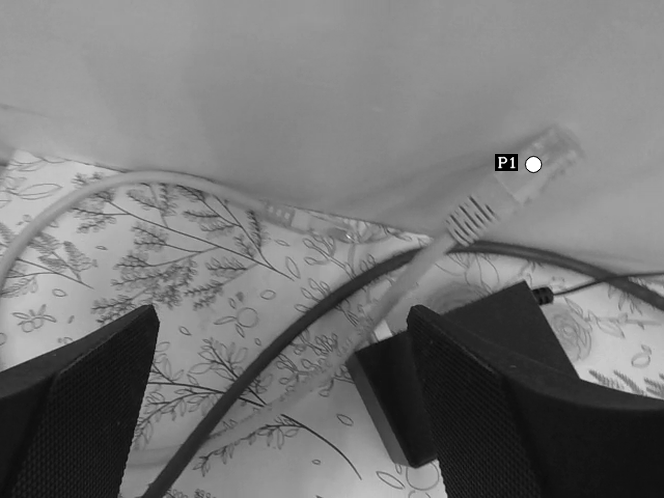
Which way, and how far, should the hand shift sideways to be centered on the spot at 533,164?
right: 7.4 cm
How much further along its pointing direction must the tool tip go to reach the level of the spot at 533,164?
around 2.3 cm
